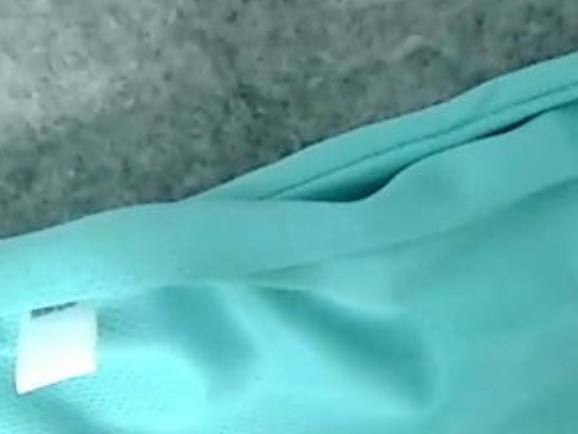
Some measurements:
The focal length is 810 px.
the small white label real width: 0.012 m
